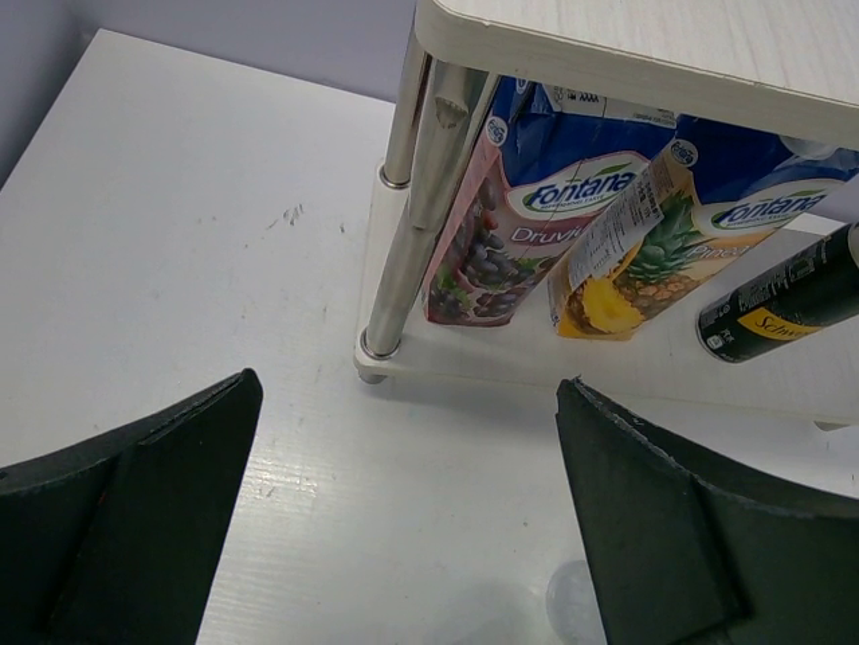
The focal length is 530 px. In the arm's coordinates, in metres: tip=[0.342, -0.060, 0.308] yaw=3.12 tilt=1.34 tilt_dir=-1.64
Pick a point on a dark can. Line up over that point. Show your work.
Dark can: at (807, 294)
Spot straight below the gripper: (339, 509)
Gap right in the image ≈ 0.296 m
Gap up in the image ≈ 0.131 m
Image right, in the arm's axes = (cos(yaw), sin(yaw)) = (cos(3.12), sin(3.12)) = (-1.000, 0.022)
Image up, in the arm's axes = (-sin(yaw), cos(yaw)) = (-0.022, -1.000)
Move = gap right × image right + gap up × image up = 0.296 × (-1.000, 0.022) + 0.131 × (-0.022, -1.000) = (-0.299, -0.124) m
Goal = tip + move = (0.342, -0.060) + (-0.299, -0.124) = (0.043, -0.184) m
Distance to move = √((-0.299)² + (-0.124)²) = 0.324 m
Lined up already (within 0.02 m)? 0.324 ≥ 0.02, so no
